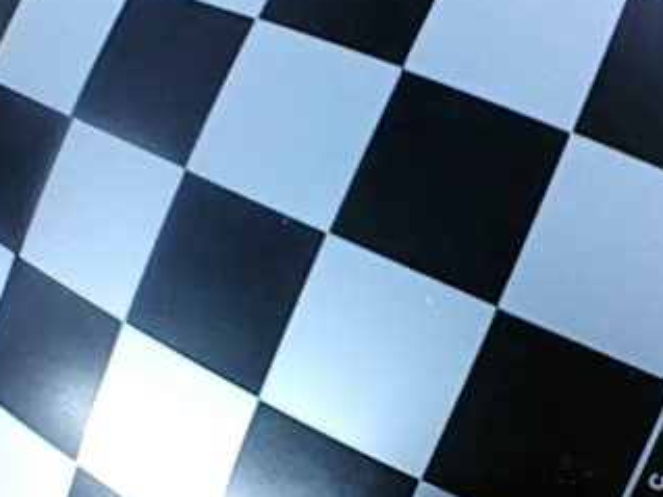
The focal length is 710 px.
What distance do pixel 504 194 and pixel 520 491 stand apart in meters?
0.05

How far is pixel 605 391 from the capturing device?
105mm

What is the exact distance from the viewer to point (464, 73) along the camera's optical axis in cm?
11.8

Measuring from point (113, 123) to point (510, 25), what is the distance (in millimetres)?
80

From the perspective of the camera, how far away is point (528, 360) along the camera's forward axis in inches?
4.30

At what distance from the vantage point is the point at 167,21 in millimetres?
138

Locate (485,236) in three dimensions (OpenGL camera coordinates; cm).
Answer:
(2.5, 0.2, -11.4)

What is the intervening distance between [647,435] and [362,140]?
0.07m

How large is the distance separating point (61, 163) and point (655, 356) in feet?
0.40

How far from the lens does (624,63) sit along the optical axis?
0.359 ft

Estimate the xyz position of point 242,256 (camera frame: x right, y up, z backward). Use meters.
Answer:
(-0.016, -0.001, -0.126)

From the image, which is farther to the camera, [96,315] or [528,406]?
[96,315]

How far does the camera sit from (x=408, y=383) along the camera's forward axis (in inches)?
4.52

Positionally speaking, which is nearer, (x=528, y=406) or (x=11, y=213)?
(x=528, y=406)

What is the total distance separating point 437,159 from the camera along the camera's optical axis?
11.7cm

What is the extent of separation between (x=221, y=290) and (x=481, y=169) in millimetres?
51

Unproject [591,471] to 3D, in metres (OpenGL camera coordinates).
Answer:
(0.041, -0.036, -0.104)

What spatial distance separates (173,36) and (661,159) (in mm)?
96

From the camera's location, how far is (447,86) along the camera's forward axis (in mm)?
118

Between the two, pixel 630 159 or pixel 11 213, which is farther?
pixel 11 213

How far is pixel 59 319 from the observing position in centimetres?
13.8
